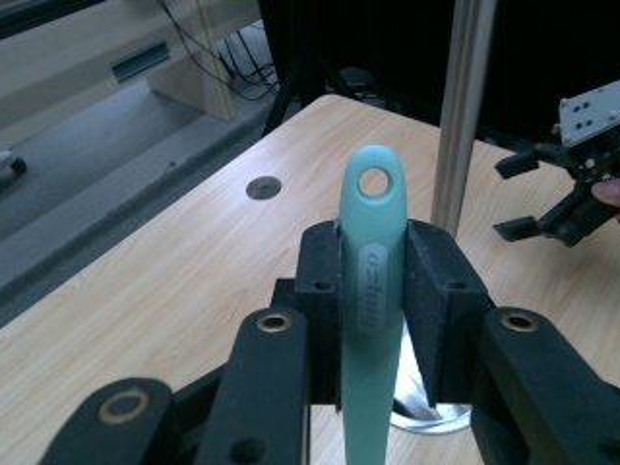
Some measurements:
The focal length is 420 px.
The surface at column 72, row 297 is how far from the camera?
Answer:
48.7 cm
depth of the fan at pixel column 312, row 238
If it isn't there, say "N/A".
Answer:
N/A
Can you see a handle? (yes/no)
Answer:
Yes
